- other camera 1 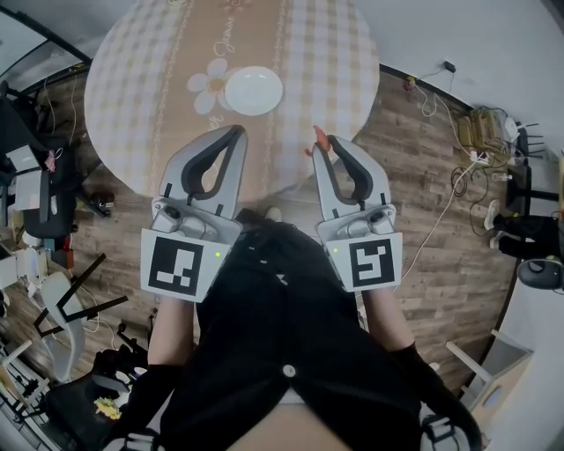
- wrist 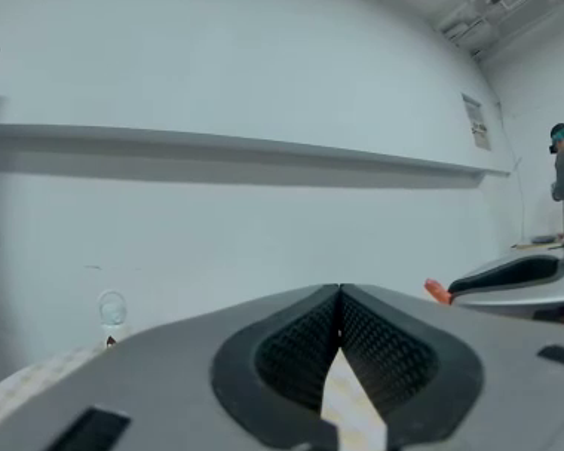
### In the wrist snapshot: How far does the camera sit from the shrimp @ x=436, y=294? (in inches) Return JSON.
{"estimate_in": 5.7}

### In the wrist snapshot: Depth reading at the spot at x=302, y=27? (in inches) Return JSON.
{"estimate_in": 33.4}

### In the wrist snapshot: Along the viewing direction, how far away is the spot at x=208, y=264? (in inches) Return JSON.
{"estimate_in": 34.9}

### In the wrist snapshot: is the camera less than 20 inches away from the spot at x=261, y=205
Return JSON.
{"estimate": false}

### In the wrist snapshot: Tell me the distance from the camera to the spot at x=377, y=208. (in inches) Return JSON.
{"estimate_in": 42.9}

